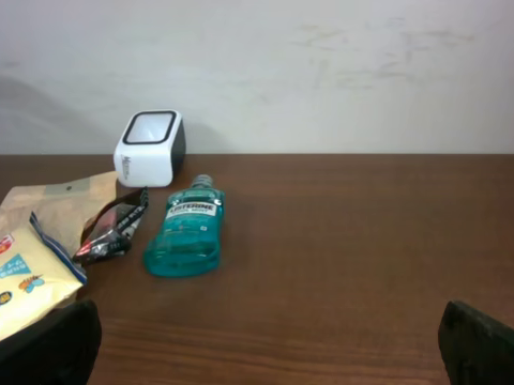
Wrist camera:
Question: Answer right or left: which side of the gripper is the yellow snack bag at (1, 288) on in the image?
Answer: left

Question: Looking at the image, is the teal Listerine bottle to the left or to the right of the gripper's fingertips?
Answer: left

